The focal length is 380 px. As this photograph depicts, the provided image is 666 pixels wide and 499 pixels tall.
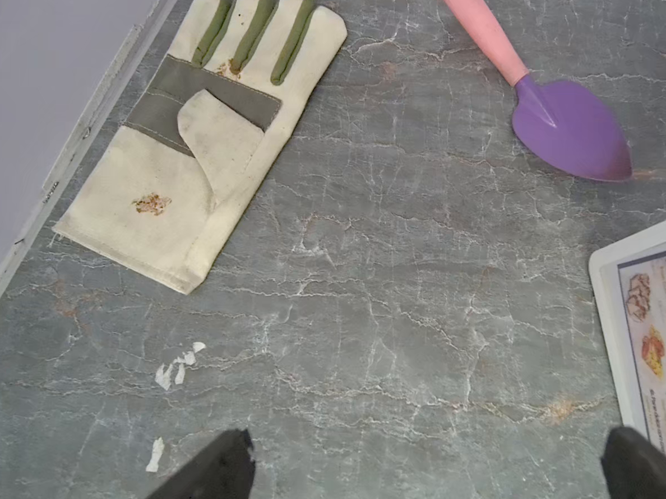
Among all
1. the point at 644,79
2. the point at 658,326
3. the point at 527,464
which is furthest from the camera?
the point at 644,79

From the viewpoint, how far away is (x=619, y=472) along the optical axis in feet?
0.25

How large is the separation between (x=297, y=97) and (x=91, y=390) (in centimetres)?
25.4

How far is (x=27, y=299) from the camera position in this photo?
1.144 feet

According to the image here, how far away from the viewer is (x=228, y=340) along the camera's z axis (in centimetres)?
30.0

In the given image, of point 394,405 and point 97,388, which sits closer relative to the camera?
point 394,405

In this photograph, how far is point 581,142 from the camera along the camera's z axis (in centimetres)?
25.6

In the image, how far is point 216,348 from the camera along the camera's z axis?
0.987 feet

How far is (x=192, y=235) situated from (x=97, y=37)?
0.24 metres

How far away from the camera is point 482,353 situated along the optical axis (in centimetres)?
25.0

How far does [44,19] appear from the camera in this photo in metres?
0.38

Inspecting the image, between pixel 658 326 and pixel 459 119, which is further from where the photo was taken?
pixel 459 119

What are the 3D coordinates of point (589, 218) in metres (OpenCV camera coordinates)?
(0.194, -0.022, 0.252)

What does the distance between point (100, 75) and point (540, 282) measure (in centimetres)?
45.4

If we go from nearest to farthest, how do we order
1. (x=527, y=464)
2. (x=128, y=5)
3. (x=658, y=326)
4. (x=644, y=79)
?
(x=658, y=326) → (x=527, y=464) → (x=644, y=79) → (x=128, y=5)

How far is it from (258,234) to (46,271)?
0.17 m

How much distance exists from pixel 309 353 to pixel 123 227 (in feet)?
0.59

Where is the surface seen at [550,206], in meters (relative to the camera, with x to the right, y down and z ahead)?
(0.167, -0.031, 0.262)

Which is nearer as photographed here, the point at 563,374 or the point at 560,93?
the point at 563,374

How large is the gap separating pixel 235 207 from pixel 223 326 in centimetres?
8.4

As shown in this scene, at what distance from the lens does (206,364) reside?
11.80 inches

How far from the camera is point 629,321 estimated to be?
19.5 cm

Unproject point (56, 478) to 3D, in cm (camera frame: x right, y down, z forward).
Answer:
(-17.7, 14.3, 30.6)
